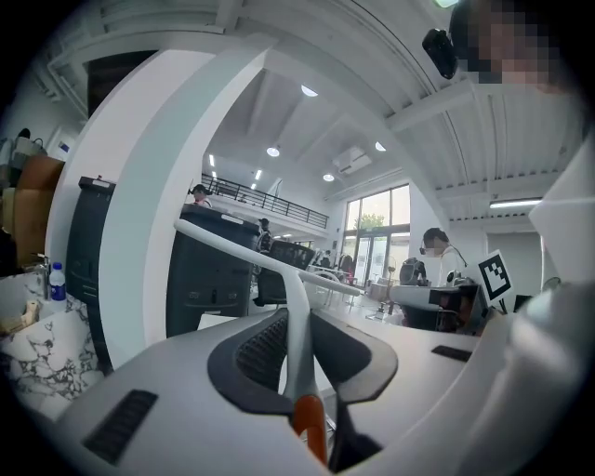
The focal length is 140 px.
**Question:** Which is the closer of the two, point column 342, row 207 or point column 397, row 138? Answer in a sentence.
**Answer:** For point column 342, row 207 versus point column 397, row 138, closer to the camera is point column 397, row 138.

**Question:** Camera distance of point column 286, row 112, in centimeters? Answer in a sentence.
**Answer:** Measured from the camera, point column 286, row 112 is 381cm away.

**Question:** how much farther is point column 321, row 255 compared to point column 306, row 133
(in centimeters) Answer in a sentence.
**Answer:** Relative to point column 306, row 133, point column 321, row 255 is further back by 166cm.

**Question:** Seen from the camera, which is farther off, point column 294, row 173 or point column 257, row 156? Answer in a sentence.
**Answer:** Out of point column 294, row 173 and point column 257, row 156, the one further from the camera is point column 294, row 173.

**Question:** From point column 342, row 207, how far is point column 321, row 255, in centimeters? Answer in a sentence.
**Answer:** A string stretched from point column 342, row 207 to point column 321, row 255 would measure 282cm.

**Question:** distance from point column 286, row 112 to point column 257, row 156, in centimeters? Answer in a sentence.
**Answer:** The distance separating point column 286, row 112 and point column 257, row 156 is roughly 227cm.

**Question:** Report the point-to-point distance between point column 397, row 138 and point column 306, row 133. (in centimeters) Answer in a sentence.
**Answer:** From point column 397, row 138 to point column 306, row 133 it is 437cm.

